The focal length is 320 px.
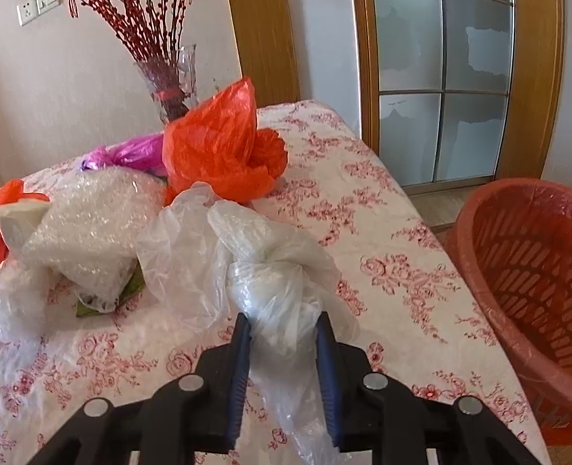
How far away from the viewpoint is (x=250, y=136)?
0.954ft

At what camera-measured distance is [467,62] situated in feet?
3.791

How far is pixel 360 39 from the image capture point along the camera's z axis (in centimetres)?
81.7

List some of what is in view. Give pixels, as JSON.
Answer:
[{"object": "orange basket", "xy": [568, 290]}, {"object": "clear knotted bag", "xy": [274, 279]}]

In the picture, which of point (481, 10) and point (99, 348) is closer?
point (99, 348)

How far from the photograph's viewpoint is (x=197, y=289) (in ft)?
0.441

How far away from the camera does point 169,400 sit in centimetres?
6.6

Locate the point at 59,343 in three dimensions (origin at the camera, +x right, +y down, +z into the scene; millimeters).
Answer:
(-172, 82, 183)

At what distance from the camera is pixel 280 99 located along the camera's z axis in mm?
912

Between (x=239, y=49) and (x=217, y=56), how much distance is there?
67mm

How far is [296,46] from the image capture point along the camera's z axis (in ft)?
2.713

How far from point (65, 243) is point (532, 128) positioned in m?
1.765

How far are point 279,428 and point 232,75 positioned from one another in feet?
3.049

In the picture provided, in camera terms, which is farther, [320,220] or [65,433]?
[320,220]

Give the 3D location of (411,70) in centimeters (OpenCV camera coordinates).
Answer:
(55.0, -71.1, 117.9)

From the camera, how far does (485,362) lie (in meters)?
0.145

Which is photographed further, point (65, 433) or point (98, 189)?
point (98, 189)

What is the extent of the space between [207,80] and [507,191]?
33.24 inches
